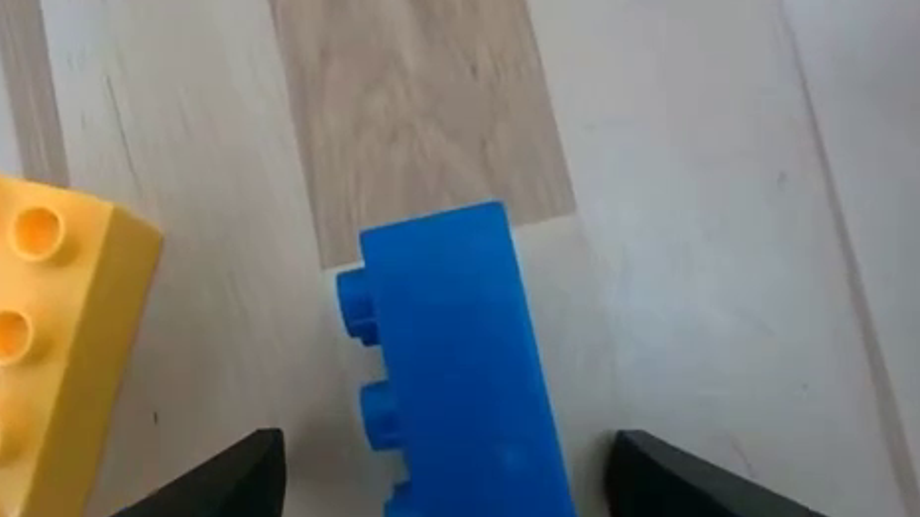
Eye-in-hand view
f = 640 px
in gripper-cam coordinates, is the yellow block at x=12, y=304 an up move or a down move?
=> Up.
How far must I translate sideways so my jaws align with the yellow block at x=12, y=304, in inches?
=> Left: 2.7 in.
The blue block at x=480, y=510: nearer than 3 in to the end effector's fingertips? Return a boolean.
=> True
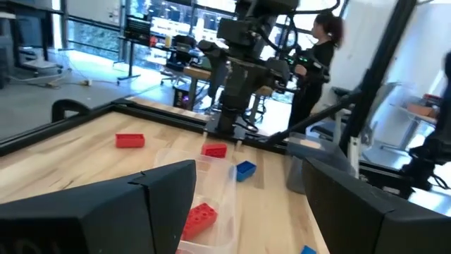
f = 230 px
The blue block at x=246, y=168: nearer than 10 in to the end effector's fingertips? Return a boolean.
=> False
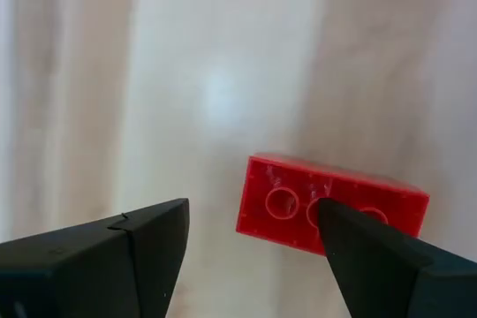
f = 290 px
The red block at x=289, y=182: nearer than 0.3 in to the end effector's fingertips? Return a boolean.
=> False
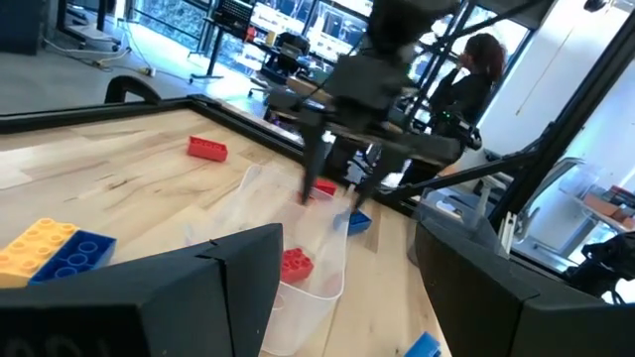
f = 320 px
The white bin at x=314, y=222: nearer than 30 in to the end effector's fingertips? Return a boolean.
=> True
